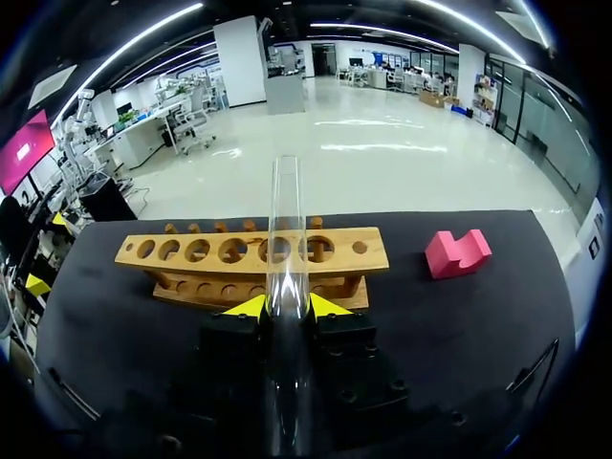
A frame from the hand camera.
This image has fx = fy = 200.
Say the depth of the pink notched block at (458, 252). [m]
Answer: About 0.161 m from the camera.
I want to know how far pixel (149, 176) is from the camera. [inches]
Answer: It's 90.7 in away.
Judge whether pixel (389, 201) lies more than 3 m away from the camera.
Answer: no
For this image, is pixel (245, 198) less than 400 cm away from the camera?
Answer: yes
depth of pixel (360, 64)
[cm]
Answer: I'd say 434.9 cm.
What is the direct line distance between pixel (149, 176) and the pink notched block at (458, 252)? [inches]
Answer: Looks like 124.7 in.
